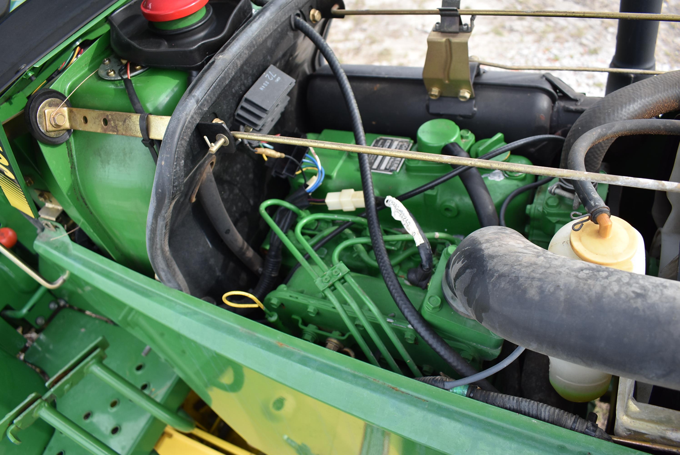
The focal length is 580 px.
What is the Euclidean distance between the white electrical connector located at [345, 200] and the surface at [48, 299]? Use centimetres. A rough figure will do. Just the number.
59

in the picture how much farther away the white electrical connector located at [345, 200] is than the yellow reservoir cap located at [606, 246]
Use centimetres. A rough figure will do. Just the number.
28

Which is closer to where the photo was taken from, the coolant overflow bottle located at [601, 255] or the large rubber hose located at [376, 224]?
coolant overflow bottle

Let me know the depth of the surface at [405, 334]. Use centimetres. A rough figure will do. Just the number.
71

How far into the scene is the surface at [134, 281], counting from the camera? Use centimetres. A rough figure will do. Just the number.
71

